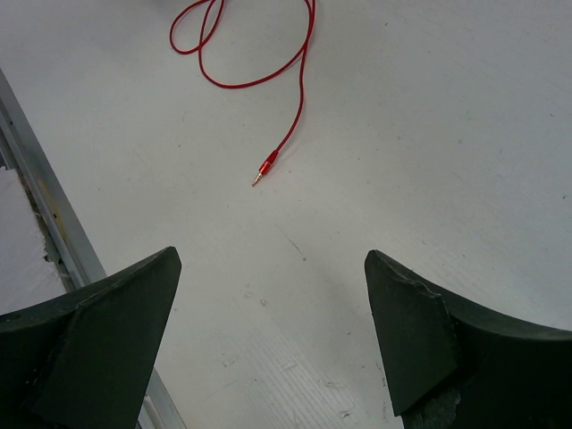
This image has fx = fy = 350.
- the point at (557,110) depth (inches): 11
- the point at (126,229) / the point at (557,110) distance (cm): 39
